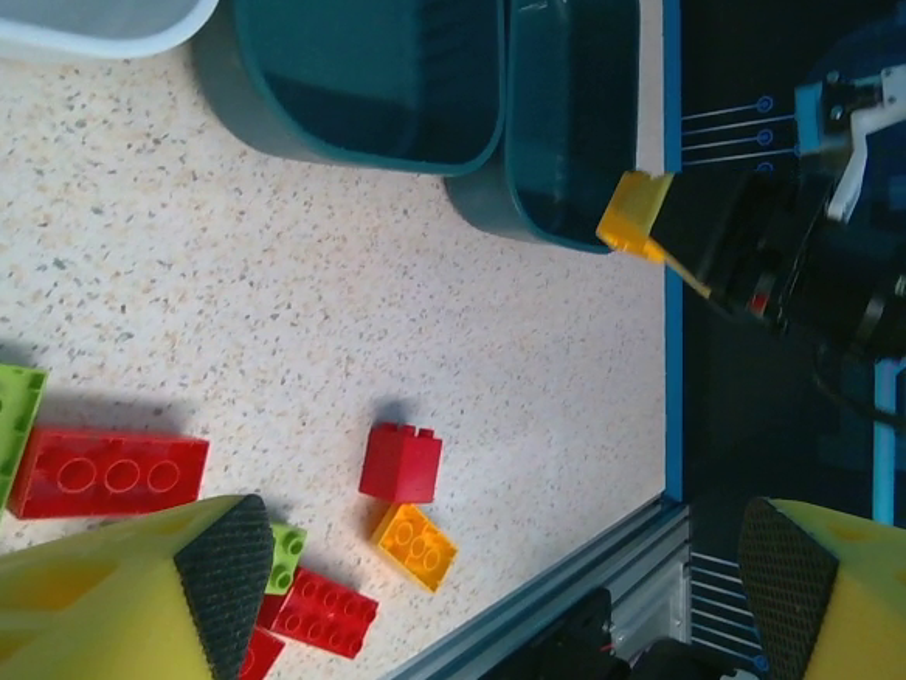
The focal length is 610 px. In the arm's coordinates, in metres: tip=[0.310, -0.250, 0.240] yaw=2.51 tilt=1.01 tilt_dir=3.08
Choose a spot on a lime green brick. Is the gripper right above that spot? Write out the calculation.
Lime green brick: at (22, 384)
Spot straight below the gripper: (51, 397)
Error right in the picture ≈ -0.009 m
Error up in the picture ≈ 0.005 m
Picture right, in the arm's axes = (cos(yaw), sin(yaw)) = (cos(2.51), sin(2.51)) = (-0.807, 0.590)
Picture up, in the arm's axes = (-sin(yaw), cos(yaw)) = (-0.590, -0.807)
Move = error right × picture right + error up × picture up = -0.009 × (-0.807, 0.590) + 0.005 × (-0.590, -0.807) = (0.004, -0.009) m
Target = tip + move = (0.310, -0.250) + (0.004, -0.009) = (0.314, -0.259) m
Distance to move = √(0.004² + (-0.009)²) = 0.010 m
Lined up (within 0.02 m)? 0.010 < 0.02, so yes
